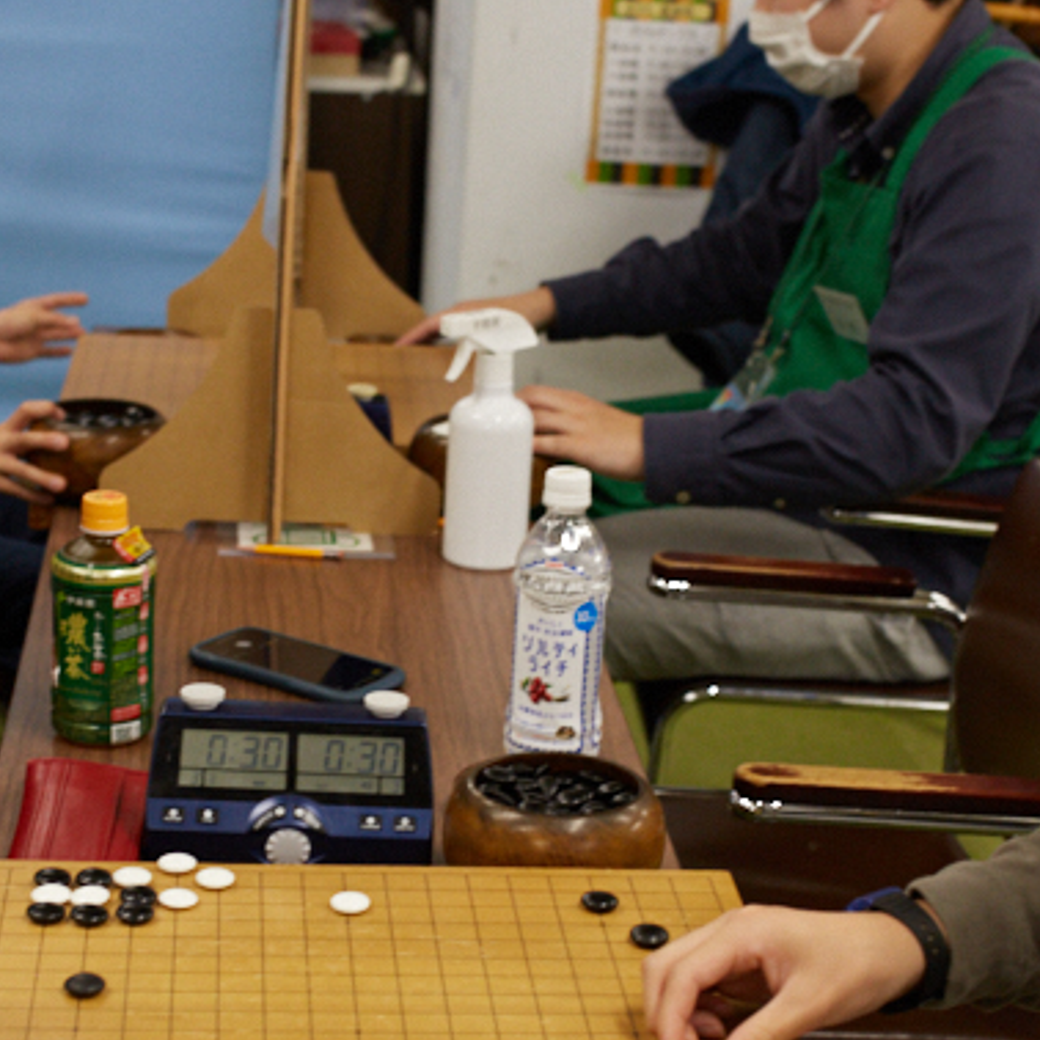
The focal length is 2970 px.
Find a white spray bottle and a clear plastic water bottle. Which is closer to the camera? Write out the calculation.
White spray bottle: at (488, 441), depth ≈ 213.0 cm
Clear plastic water bottle: at (559, 625), depth ≈ 177.8 cm
Depths: 177.8 < 213.0
Closer: clear plastic water bottle
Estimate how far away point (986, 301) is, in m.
2.53
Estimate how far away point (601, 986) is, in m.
1.45
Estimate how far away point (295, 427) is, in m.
2.22
